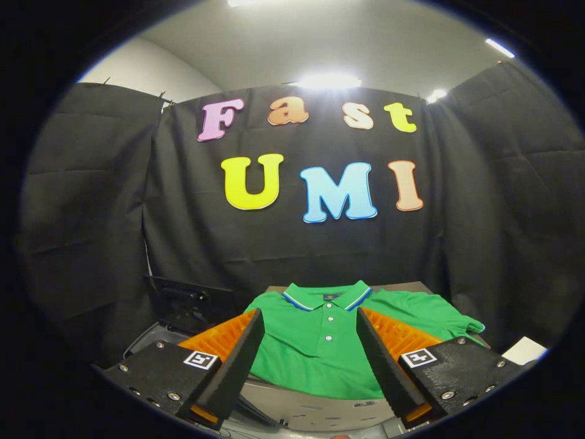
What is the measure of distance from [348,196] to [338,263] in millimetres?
370

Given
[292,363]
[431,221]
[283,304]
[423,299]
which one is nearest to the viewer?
[292,363]

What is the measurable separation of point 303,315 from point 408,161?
0.952m

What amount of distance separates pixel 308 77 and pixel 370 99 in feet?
5.885

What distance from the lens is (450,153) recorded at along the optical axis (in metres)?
0.730

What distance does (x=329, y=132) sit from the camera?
3.079 feet

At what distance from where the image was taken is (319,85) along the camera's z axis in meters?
0.999

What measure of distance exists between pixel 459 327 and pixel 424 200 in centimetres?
83.6

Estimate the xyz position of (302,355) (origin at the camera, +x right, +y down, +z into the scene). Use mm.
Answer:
(7, 192, 193)

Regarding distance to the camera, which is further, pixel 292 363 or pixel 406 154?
pixel 406 154

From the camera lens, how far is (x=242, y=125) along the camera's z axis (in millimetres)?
997

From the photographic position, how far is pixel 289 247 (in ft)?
3.077

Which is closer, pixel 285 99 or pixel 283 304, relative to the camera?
pixel 283 304

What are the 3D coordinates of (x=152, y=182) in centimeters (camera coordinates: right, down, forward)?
(-78.7, -24.1, 89.0)

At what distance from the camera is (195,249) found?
922mm

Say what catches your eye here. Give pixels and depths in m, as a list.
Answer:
- green short-sleeved polo shirt [320,347]: 0.207 m

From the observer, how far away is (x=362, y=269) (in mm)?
879

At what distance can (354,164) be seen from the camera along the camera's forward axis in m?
0.900
